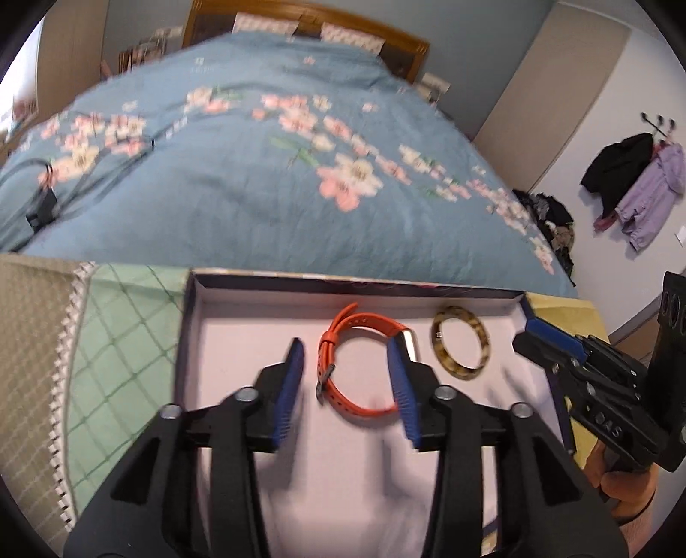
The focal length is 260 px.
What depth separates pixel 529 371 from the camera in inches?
8.00

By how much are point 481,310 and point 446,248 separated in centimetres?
19.4

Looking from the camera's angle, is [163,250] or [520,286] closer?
[163,250]

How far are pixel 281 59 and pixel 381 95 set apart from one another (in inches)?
19.54

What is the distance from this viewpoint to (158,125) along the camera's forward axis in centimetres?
38.3

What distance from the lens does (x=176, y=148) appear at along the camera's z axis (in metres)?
0.29

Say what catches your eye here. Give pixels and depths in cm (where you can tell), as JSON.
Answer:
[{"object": "pale floor", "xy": [240, 326], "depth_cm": 14.7}, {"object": "black cable", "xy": [47, 202]}, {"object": "green checked cloth", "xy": [124, 326], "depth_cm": 11.7}, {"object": "orange-strapped watch", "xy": [356, 365], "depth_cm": 15.8}, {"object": "tortoiseshell bangle", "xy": [460, 349]}]

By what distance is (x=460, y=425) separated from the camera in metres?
0.06

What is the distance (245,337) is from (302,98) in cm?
64.4

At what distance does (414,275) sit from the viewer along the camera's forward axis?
366 millimetres

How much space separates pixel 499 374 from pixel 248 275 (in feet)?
0.70

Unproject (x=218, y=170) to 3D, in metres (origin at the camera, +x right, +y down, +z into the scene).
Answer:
(-0.166, -0.138, 0.296)

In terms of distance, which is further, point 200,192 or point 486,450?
point 200,192

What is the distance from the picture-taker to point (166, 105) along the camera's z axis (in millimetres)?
443

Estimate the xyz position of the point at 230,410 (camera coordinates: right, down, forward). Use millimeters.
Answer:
(-35, 41, 67)

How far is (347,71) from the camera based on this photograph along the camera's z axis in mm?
1117

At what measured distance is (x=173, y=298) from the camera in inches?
5.55
